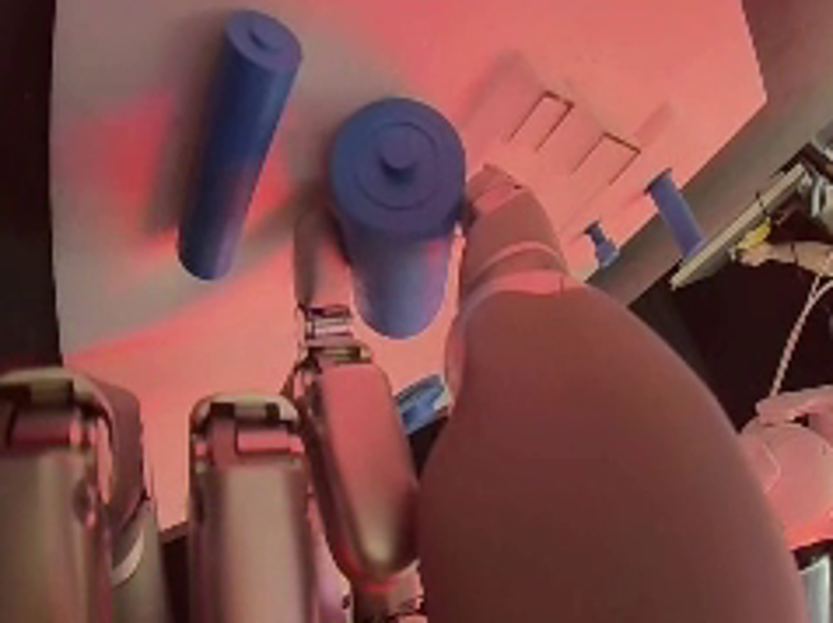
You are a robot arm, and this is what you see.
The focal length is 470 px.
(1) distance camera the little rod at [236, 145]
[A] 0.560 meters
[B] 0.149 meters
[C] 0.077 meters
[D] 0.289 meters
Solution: C
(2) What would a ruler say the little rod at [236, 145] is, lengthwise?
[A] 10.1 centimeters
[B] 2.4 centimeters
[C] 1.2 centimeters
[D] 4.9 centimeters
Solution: D
